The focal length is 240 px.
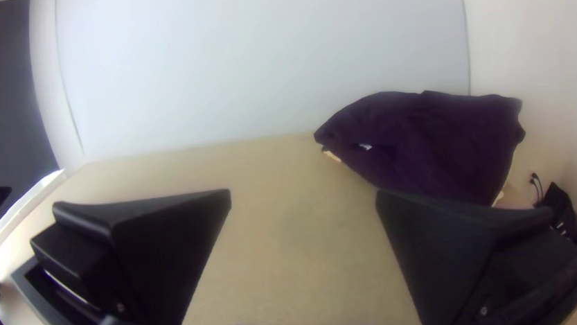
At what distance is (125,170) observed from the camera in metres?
0.566

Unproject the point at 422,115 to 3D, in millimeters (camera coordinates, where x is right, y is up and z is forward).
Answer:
(175, 59, 273)

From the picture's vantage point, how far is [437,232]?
6.1 cm

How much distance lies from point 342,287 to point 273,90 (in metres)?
0.605

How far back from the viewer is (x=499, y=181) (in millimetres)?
165

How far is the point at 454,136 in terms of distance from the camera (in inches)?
8.69

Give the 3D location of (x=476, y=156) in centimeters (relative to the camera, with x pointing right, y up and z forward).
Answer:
(19.2, 0.0, 19.0)

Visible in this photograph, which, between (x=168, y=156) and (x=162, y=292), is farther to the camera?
(x=168, y=156)

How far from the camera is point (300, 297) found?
198 mm

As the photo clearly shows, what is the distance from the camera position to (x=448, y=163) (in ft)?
0.661

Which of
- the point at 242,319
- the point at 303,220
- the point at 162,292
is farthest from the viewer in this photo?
the point at 303,220

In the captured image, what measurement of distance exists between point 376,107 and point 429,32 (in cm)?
47.8

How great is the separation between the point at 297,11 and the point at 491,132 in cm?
58.9

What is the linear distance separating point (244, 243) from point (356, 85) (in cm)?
57.9

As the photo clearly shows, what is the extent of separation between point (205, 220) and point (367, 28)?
696mm

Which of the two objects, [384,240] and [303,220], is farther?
[303,220]

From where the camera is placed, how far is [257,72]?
66.8 centimetres

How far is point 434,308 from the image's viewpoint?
5.9 centimetres

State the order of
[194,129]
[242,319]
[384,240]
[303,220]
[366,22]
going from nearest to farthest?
1. [242,319]
2. [384,240]
3. [303,220]
4. [366,22]
5. [194,129]

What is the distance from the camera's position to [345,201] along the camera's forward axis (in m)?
0.313

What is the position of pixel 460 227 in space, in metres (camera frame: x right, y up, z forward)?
(0.046, -0.019, 0.051)

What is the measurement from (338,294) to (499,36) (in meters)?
0.790

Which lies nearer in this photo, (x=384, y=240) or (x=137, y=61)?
(x=384, y=240)
